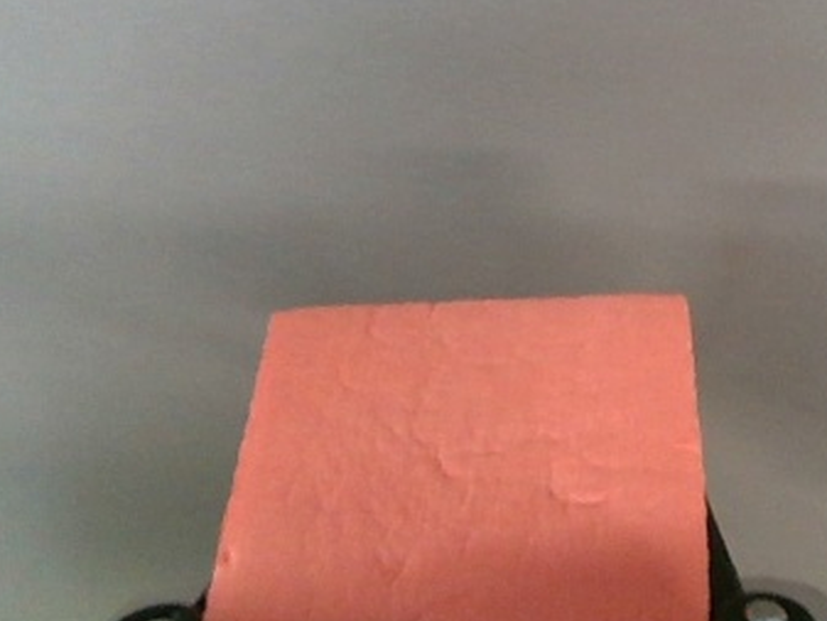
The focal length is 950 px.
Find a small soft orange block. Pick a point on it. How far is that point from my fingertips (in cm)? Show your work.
Where the fingertips would meet: pixel (493, 526), depth ≈ 16.4 cm
Small soft orange block: pixel (465, 526), depth ≈ 12.6 cm
Forward = object depth - fingertip depth = 12.6 - 16.4 = -3.8 cm
Right of the fingertips ≈ -0.1 cm
Down from the fingertips ≈ -1.4 cm
Total distance = √(forward² + right² + down²) = √((-3.8)² + (-0.1)² + (-1.4)²) = 4.1 cm
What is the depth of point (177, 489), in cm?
33.1
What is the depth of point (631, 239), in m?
0.252
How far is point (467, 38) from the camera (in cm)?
24.7
